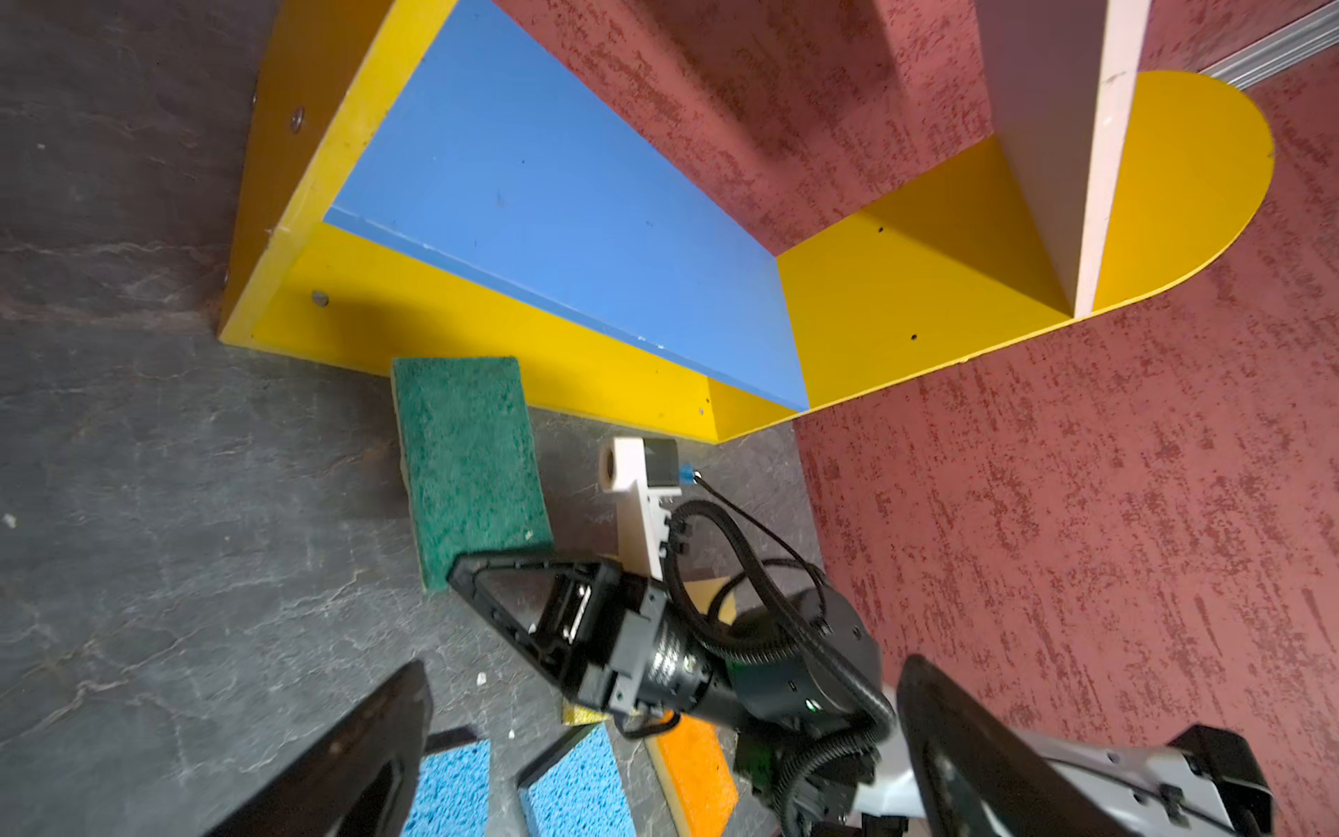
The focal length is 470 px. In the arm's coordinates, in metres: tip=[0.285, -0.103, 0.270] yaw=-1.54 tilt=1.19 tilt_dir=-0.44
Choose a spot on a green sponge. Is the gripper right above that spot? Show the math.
Green sponge: at (467, 443)
Where the gripper would land: (275, 697)
Error right in the picture ≈ 0.029 m
Error up in the picture ≈ 0.115 m
Picture right, in the arm's axes = (cos(yaw), sin(yaw)) = (cos(-1.54), sin(-1.54)) = (0.031, -1.000)
Picture up, in the arm's axes = (-sin(yaw), cos(yaw)) = (1.000, 0.031)
Move = error right × picture right + error up × picture up = 0.029 × (0.031, -1.000) + 0.115 × (1.000, 0.031) = (0.116, -0.025) m
Goal = tip + move = (0.285, -0.103) + (0.116, -0.025) = (0.401, -0.128) m
Length of the move = √(0.116² + (-0.025)²) = 0.119 m
Lined up (within 0.02 m)? 0.119 ≥ 0.02, so no
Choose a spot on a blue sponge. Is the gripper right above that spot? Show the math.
Blue sponge: at (574, 800)
Where the gripper would land: (275, 697)
Error right in the picture ≈ 0.198 m
Error up in the picture ≈ -0.062 m
Picture right, in the arm's axes = (cos(yaw), sin(yaw)) = (cos(-1.54), sin(-1.54)) = (0.031, -1.000)
Picture up, in the arm's axes = (-sin(yaw), cos(yaw)) = (1.000, 0.031)
Move = error right × picture right + error up × picture up = 0.198 × (0.031, -1.000) + (-0.062) × (1.000, 0.031) = (-0.056, -0.200) m
Goal = tip + move = (0.285, -0.103) + (-0.056, -0.200) = (0.229, -0.303) m
Length of the move = √((-0.056)² + (-0.200)²) = 0.208 m
Lined up (within 0.02 m)? 0.208 ≥ 0.02, so no
